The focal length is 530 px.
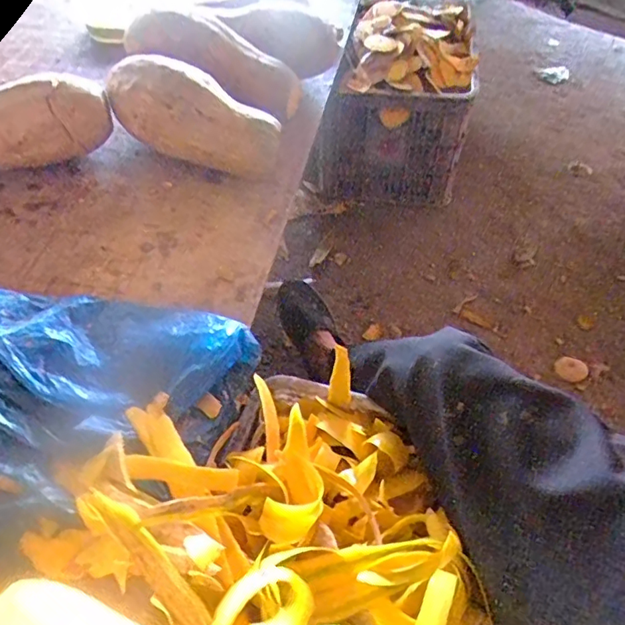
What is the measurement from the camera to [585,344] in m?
1.049

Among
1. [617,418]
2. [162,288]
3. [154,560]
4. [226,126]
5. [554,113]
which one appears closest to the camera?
[154,560]

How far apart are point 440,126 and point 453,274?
318mm

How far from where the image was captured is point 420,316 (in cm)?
117.3

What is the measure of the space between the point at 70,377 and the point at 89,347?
1.55 inches

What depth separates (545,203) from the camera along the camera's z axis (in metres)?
1.294

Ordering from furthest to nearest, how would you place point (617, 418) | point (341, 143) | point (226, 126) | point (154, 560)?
point (341, 143), point (617, 418), point (226, 126), point (154, 560)

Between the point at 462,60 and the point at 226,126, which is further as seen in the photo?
the point at 462,60

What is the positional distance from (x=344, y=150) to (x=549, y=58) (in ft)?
4.762

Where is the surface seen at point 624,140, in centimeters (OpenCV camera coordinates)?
(122.9, -67.9, 208.7)

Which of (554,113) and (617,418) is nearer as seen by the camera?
(617,418)

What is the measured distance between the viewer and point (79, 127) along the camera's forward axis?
0.826 m

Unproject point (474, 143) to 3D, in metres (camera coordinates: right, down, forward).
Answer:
(0.400, -0.416, 1.304)

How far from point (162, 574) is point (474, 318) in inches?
33.94

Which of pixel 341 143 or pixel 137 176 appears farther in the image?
pixel 341 143

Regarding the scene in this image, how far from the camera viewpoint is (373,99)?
1.108 metres

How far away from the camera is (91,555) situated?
467 mm

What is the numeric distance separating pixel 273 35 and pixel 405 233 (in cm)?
55.6

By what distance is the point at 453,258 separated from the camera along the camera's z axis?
1182 mm

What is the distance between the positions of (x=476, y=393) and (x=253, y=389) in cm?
25.6

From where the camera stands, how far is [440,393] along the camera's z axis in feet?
1.712

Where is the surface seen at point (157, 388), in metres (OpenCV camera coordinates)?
(-0.166, 0.081, 0.567)

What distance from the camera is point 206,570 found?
450 mm
